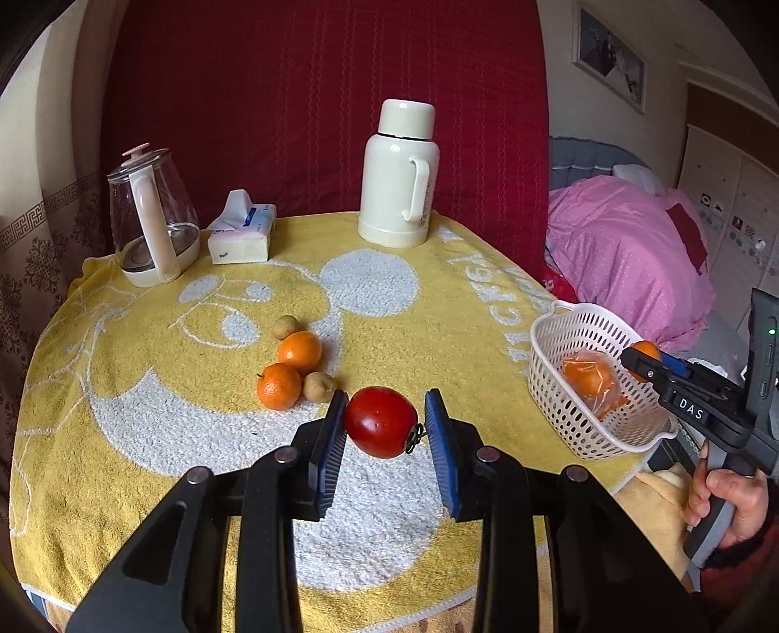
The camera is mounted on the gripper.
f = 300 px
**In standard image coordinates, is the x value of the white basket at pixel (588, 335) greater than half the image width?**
yes

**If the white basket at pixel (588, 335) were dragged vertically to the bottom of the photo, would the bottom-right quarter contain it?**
yes

